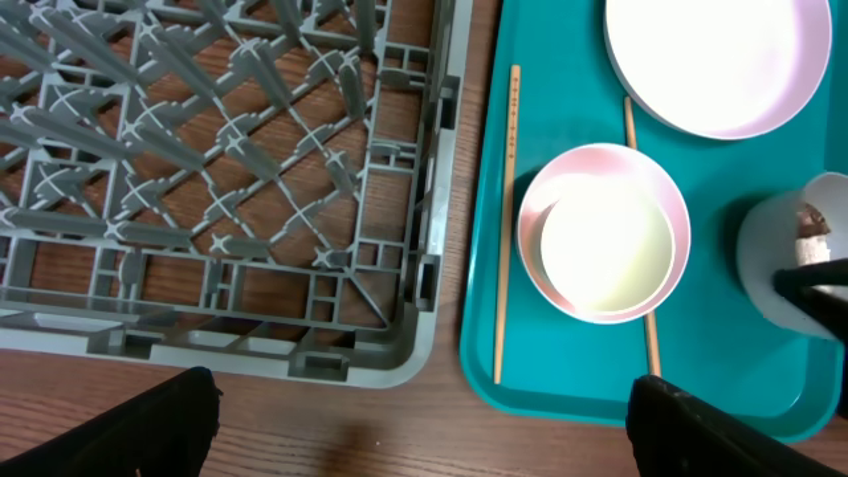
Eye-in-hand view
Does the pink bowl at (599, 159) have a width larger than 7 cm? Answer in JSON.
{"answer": true}
